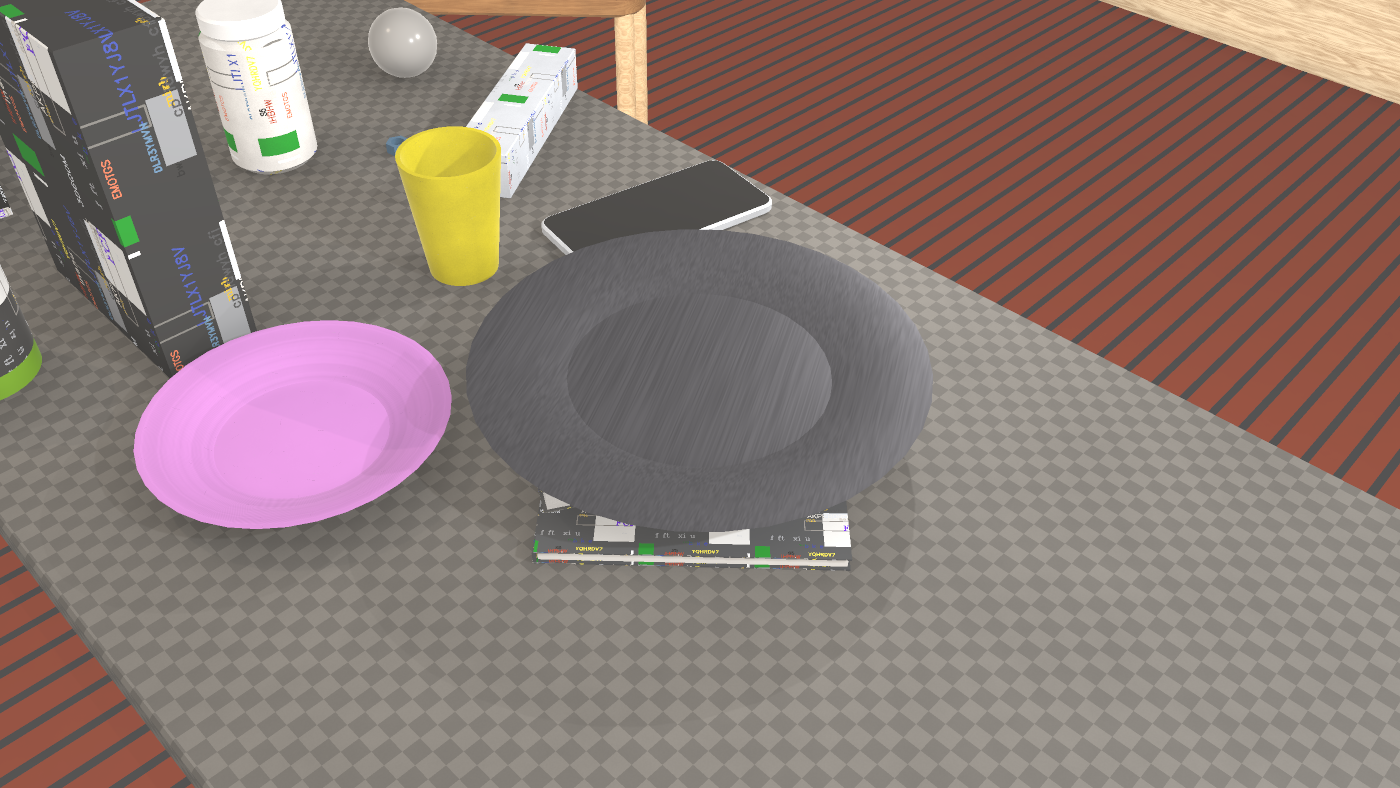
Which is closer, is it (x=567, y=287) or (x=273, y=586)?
(x=273, y=586)

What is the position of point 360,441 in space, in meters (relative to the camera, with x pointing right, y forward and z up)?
(-0.196, 0.681, -0.027)

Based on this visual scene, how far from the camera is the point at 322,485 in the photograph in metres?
0.65

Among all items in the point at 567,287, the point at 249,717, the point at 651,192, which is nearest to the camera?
the point at 249,717

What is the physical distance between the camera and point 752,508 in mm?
598

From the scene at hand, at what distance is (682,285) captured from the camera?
2.467 ft

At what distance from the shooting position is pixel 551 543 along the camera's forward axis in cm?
61.9

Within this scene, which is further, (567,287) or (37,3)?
(567,287)

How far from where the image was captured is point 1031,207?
6.893 feet

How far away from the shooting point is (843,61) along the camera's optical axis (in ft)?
8.27

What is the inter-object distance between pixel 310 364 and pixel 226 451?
0.257ft

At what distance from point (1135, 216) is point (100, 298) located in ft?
5.84

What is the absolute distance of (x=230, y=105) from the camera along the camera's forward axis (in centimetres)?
86.2

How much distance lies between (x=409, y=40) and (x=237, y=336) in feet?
1.19

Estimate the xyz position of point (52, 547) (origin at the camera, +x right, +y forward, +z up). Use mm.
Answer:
(-342, 623, -81)

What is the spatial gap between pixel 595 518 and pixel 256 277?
0.34 metres

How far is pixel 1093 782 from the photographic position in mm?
530
